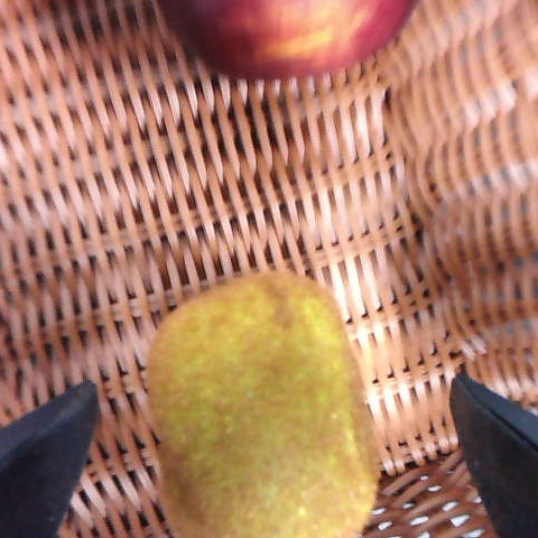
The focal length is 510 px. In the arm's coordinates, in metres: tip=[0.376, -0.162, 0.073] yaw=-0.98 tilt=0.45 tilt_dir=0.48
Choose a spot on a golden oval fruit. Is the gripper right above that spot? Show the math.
Golden oval fruit: pixel (262, 409)
Going straight down, the gripper lands at: (280, 392)
Error right in the picture ≈ -0.005 m
Error up in the picture ≈ -0.002 m
Picture right, in the arm's axes = (cos(yaw), sin(yaw)) = (cos(-0.98), sin(-0.98)) = (0.557, -0.830)
Picture up, in the arm's axes = (-sin(yaw), cos(yaw)) = (0.830, 0.557)
Move = error right × picture right + error up × picture up = -0.005 × (0.557, -0.830) + (-0.002) × (0.830, 0.557) = (-0.004, 0.003) m
New position = tip + move = (0.376, -0.162) + (-0.004, 0.003) = (0.372, -0.159) m
Distance to move = √((-0.004)² + 0.003²) = 0.005 m
Lined up (within 0.02 m)? 0.005 < 0.02, so yes
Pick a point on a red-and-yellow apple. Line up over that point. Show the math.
Red-and-yellow apple: pixel (286, 28)
Going straight down, the gripper lands at: (280, 392)
Error right in the picture ≈ 0.001 m
Error up in the picture ≈ 0.085 m
Picture right, in the arm's axes = (cos(yaw), sin(yaw)) = (cos(-0.98), sin(-0.98)) = (0.557, -0.830)
Picture up, in the arm's axes = (-sin(yaw), cos(yaw)) = (0.830, 0.557)
Move = error right × picture right + error up × picture up = 0.001 × (0.557, -0.830) + 0.085 × (0.830, 0.557) = (0.071, 0.047) m
New position = tip + move = (0.376, -0.162) + (0.071, 0.047) = (0.447, -0.115) m
Distance to move = √(0.071² + 0.047²) = 0.085 m
Lined up already (within 0.02 m)? 0.085 ≥ 0.02, so no
